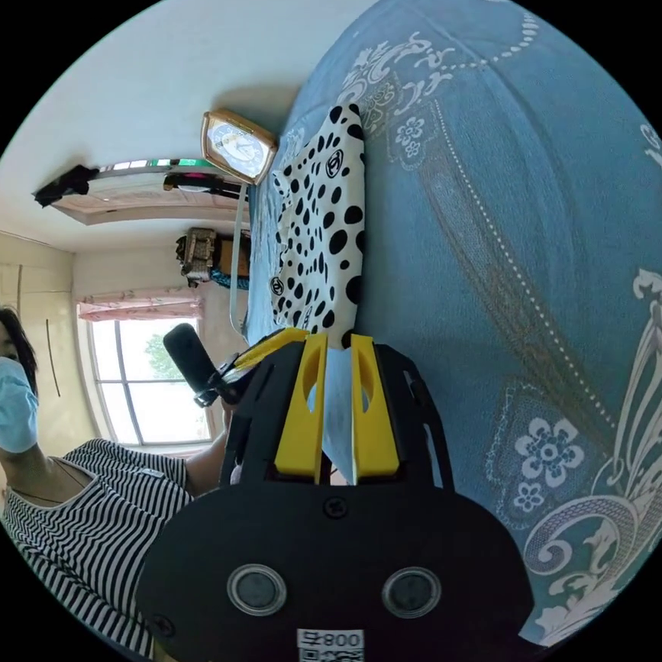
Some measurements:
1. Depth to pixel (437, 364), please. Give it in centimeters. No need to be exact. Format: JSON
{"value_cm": 18}
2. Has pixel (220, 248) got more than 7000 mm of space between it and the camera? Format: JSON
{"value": false}
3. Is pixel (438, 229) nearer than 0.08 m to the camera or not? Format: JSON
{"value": false}
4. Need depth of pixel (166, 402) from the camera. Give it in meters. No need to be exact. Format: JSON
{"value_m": 3.89}
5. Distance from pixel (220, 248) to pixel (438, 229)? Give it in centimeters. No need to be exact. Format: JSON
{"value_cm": 351}
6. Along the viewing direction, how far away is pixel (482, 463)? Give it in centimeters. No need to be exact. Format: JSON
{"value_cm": 13}
